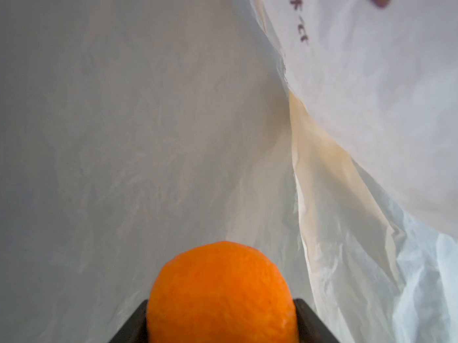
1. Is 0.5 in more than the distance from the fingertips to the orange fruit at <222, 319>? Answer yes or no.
no
